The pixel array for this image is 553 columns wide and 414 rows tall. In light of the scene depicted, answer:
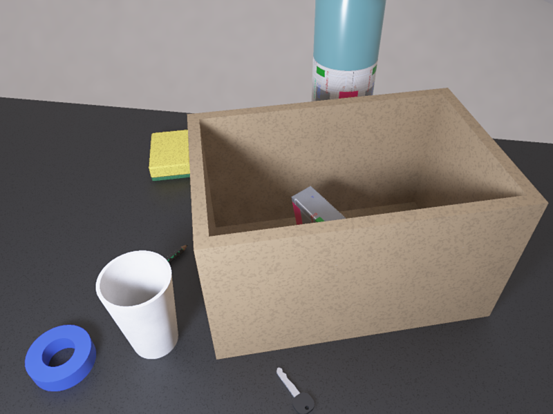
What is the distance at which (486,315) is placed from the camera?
1.683 feet

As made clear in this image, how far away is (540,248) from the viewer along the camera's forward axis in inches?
23.02

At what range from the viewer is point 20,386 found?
1.522 feet

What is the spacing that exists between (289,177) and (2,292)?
0.36 meters

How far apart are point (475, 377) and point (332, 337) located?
145mm

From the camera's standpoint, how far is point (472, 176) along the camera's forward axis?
1.605 ft

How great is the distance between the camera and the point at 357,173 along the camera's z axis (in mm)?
592

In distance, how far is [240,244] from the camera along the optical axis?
369mm

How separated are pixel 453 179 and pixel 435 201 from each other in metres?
0.06

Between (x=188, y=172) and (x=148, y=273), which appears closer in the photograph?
(x=148, y=273)

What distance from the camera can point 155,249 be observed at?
1.947 feet

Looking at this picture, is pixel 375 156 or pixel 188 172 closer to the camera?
pixel 375 156

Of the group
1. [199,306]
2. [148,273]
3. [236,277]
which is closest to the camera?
[236,277]

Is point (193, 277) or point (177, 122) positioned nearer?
point (193, 277)

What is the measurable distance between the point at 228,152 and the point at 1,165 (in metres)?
0.42

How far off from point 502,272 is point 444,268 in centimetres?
6.8

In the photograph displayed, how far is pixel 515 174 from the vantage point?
42.6 cm

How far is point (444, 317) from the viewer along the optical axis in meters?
0.50

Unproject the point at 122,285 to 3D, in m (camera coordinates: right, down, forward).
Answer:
(-0.153, 0.078, 0.462)

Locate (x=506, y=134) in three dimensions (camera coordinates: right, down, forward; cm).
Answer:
(113.9, -35.8, 231.7)

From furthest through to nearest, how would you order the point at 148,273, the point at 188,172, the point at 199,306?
the point at 188,172 → the point at 199,306 → the point at 148,273

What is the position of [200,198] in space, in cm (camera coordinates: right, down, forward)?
(-6.6, -0.8, 40.9)

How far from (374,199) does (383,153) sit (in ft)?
0.25
